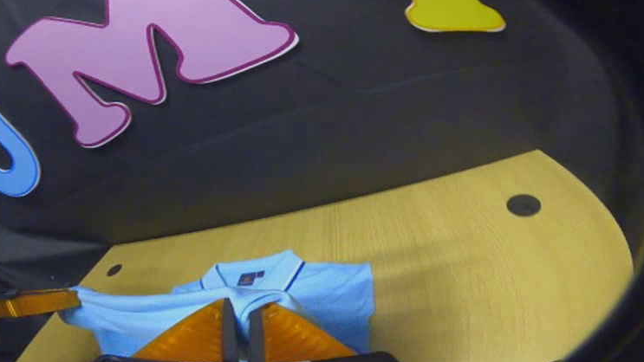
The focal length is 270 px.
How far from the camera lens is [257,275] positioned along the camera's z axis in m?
0.39

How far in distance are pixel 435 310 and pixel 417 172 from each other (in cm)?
30.4

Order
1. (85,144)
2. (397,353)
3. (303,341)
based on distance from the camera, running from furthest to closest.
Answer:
(85,144), (397,353), (303,341)

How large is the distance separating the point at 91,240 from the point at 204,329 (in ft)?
2.39

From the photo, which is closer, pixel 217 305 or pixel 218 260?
pixel 217 305

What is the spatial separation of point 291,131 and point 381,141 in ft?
0.49

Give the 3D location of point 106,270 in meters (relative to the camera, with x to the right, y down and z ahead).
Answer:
(-0.574, 0.279, 0.494)

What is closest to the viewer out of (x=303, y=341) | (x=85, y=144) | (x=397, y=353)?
(x=303, y=341)

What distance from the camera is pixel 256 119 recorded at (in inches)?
13.91

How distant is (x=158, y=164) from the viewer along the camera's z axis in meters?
0.37

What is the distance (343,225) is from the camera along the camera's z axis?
455mm

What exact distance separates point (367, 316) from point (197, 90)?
0.39 meters

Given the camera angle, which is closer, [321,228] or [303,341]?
[303,341]

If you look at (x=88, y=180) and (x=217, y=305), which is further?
(x=88, y=180)

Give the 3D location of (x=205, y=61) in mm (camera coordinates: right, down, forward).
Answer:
(-129, -177, 273)

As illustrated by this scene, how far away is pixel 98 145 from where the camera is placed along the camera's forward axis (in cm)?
31.0

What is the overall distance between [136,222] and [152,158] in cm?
23.2

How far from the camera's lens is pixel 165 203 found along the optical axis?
1.467 ft

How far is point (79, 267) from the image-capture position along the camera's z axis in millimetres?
480

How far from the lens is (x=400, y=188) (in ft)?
1.64

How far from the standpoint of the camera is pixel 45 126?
241 millimetres

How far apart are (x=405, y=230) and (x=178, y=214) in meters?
0.44

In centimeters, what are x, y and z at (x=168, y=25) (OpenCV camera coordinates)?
(-15.9, -22.8, 22.1)
